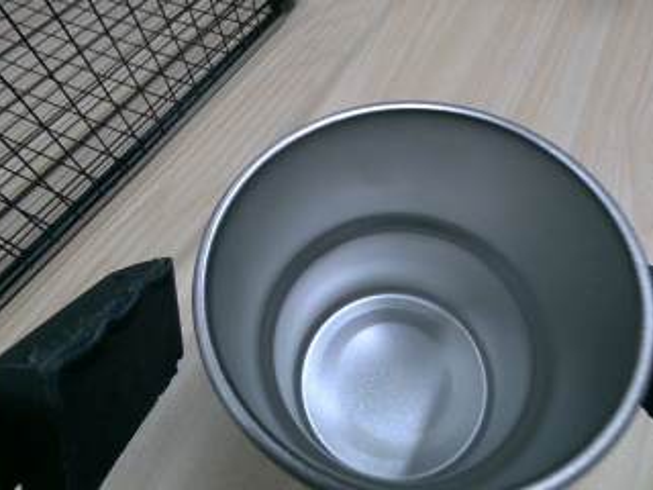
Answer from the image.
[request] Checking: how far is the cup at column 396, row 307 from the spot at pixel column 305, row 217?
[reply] 42 millimetres.
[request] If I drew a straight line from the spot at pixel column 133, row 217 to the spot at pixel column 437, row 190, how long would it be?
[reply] 136 millimetres.
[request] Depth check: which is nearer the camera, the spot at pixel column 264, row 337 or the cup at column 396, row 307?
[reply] The spot at pixel column 264, row 337.
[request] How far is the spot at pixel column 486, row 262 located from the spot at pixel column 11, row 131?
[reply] 230 millimetres.
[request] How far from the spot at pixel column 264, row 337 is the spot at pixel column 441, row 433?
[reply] 57 millimetres.
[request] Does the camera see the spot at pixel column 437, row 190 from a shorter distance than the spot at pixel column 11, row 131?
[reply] Yes.
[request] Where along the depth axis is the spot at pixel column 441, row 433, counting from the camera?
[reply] 114 millimetres.
